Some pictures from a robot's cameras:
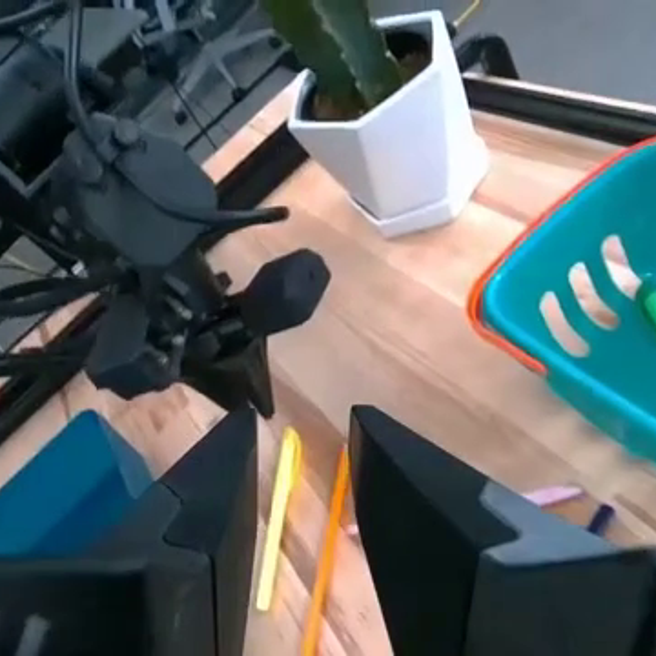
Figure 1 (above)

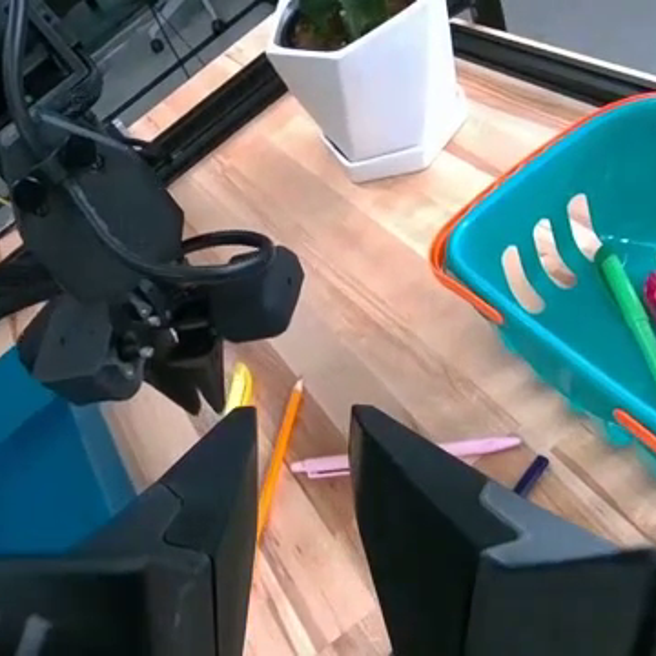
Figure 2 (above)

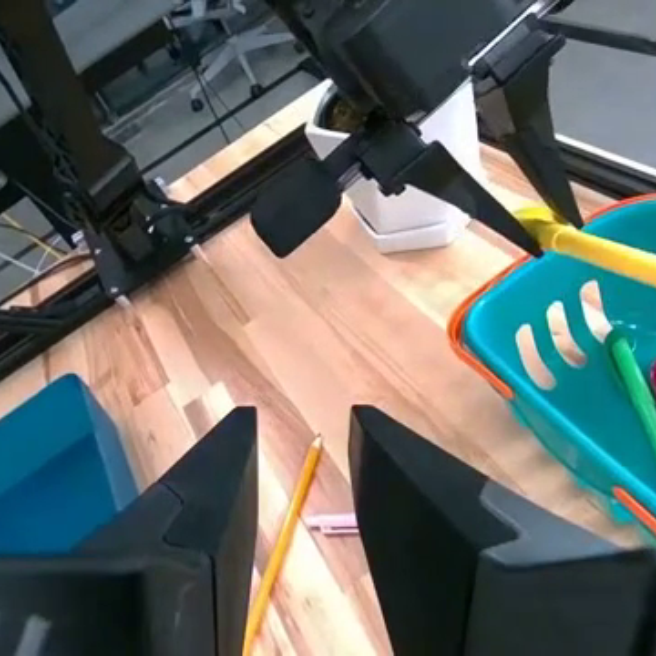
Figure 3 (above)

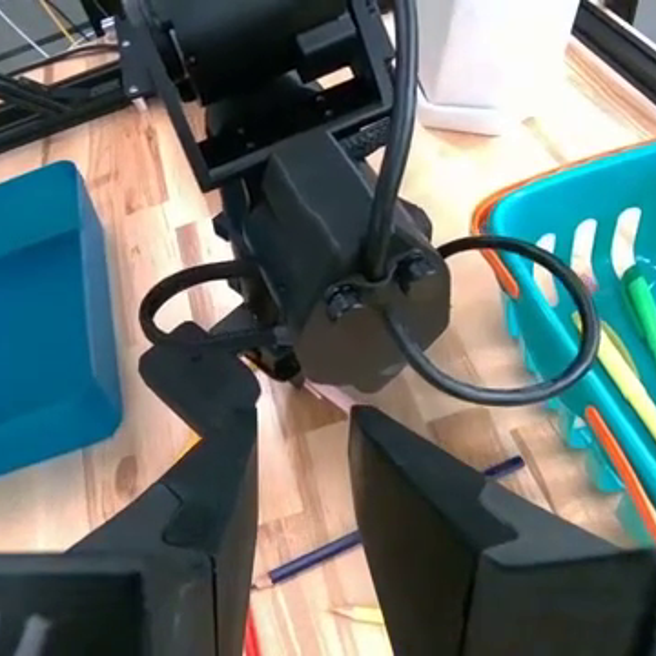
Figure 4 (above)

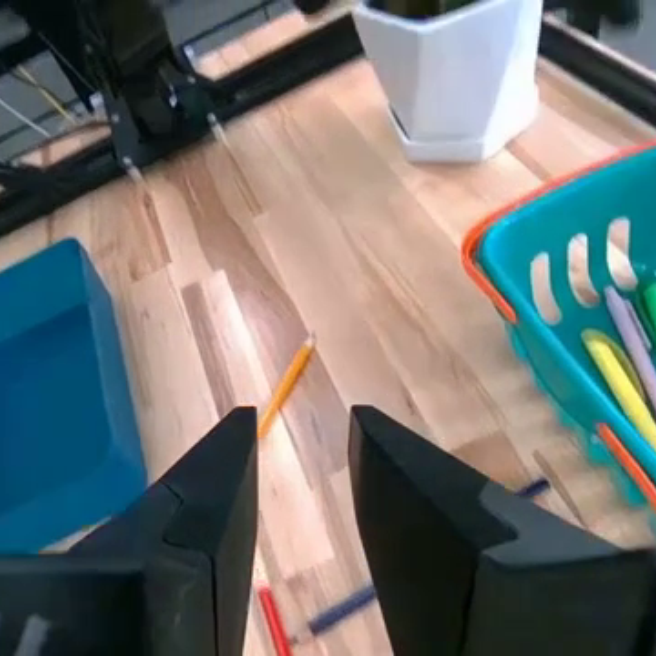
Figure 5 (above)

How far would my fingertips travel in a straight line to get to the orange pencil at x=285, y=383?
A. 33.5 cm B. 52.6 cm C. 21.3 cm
A.
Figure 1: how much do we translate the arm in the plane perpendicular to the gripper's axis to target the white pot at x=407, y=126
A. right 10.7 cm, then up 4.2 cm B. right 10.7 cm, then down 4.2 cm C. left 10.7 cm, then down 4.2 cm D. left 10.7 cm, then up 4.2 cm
A.
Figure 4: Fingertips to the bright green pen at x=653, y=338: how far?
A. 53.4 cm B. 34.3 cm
B.
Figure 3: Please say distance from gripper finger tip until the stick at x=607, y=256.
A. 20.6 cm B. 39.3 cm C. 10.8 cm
A.
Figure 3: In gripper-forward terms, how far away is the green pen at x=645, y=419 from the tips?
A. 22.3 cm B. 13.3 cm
A.
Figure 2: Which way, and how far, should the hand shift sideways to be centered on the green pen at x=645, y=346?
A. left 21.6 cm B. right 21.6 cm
B.
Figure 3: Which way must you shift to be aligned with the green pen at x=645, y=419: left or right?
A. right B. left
A.
